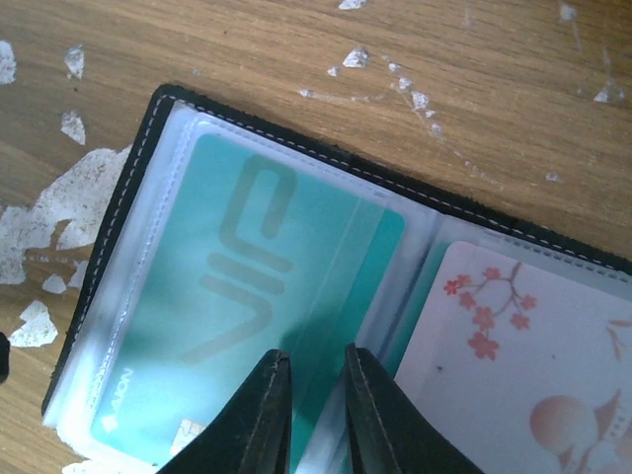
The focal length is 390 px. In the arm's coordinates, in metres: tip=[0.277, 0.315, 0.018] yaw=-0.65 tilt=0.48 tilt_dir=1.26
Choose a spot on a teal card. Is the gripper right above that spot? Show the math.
Teal card: at (273, 257)
Where the gripper would land: (319, 371)
Error right in the image ≈ -0.010 m
Error up in the image ≈ 0.029 m
Image right, in the arm's axes = (cos(yaw), sin(yaw)) = (cos(-0.65), sin(-0.65)) = (0.796, -0.605)
Image up, in the arm's axes = (-sin(yaw), cos(yaw)) = (0.605, 0.796)
Move = error right × image right + error up × image up = -0.010 × (0.796, -0.605) + 0.029 × (0.605, 0.796) = (0.010, 0.029) m
Target = tip + move = (0.277, 0.315) + (0.010, 0.029) = (0.287, 0.344) m
Length of the move = √(0.010² + 0.029²) = 0.031 m
Lined up (within 0.02 m)? 0.031 ≥ 0.02, so no
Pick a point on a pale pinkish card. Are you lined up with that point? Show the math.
Pale pinkish card: at (516, 365)
Where the gripper would land: (319, 371)
Error right in the image ≈ 0.044 m
Error up in the image ≈ 0.005 m
Image right, in the arm's axes = (cos(yaw), sin(yaw)) = (cos(-0.65), sin(-0.65)) = (0.796, -0.605)
Image up, in the arm's axes = (-sin(yaw), cos(yaw)) = (0.605, 0.796)
Move = error right × image right + error up × image up = 0.044 × (0.796, -0.605) + 0.005 × (0.605, 0.796) = (0.038, -0.023) m
Target = tip + move = (0.277, 0.315) + (0.038, -0.023) = (0.315, 0.292) m
Length of the move = √(0.038² + (-0.023)²) = 0.044 m
Lined up (within 0.02 m)? 0.044 ≥ 0.02, so no
